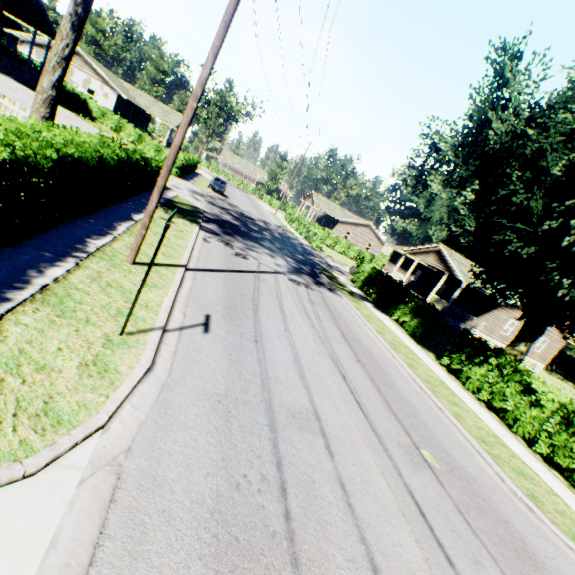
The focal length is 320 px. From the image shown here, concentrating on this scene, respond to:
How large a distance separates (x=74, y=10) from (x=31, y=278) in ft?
31.8

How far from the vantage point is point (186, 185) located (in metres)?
28.9

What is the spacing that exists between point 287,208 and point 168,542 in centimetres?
5362

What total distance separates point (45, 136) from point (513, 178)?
14380mm

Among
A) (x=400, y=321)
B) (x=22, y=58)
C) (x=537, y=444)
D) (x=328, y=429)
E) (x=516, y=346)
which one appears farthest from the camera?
(x=22, y=58)

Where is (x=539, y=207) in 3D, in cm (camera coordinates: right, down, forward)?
(806, -257, 1059)

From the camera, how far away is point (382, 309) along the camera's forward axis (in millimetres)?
21847

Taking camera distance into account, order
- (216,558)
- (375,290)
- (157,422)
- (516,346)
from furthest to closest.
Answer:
(375,290) > (516,346) > (157,422) > (216,558)

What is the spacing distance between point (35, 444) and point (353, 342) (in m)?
10.1

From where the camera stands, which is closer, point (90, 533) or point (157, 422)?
point (90, 533)

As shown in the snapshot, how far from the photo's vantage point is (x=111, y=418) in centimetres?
390

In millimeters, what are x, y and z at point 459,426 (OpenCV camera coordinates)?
(5014, 4073, 9501)

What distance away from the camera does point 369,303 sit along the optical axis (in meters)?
20.8

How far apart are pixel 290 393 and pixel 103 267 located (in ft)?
16.6

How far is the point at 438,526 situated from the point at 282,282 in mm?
10659

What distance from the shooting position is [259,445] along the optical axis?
4.80 metres

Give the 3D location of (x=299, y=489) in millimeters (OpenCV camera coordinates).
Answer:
(168, 2831, 4456)

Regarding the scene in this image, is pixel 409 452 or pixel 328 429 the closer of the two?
pixel 328 429

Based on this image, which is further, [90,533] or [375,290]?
[375,290]

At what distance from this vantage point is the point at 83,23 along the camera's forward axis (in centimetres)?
1001

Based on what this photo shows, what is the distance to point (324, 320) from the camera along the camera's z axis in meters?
12.6

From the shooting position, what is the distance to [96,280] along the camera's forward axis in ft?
21.2

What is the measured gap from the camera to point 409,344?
1590 cm
